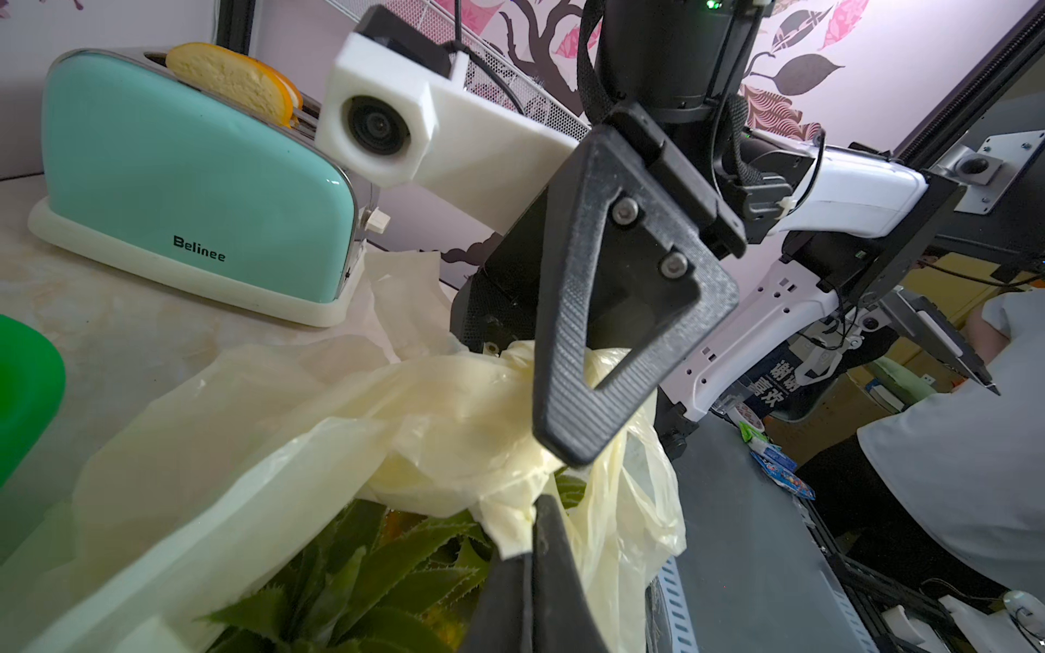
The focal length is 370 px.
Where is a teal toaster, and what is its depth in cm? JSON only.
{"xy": [197, 196], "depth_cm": 34.2}
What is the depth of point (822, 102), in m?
0.571
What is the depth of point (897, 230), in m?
0.327
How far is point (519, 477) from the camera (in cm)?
8.5
